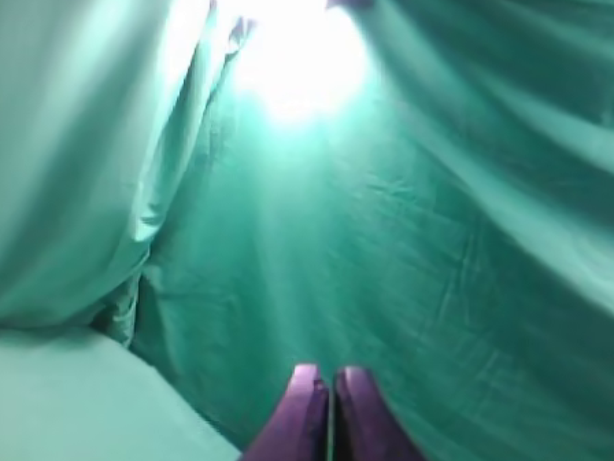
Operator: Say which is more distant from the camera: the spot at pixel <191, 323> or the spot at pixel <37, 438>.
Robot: The spot at pixel <191, 323>.
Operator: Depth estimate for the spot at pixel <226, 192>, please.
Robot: Roughly 103.6 cm.
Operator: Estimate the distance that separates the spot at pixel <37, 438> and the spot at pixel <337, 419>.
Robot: Roughly 80.2 cm.
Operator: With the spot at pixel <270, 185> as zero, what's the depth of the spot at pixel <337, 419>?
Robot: Roughly -88.3 cm.
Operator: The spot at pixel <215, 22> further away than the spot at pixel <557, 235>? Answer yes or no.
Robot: Yes.
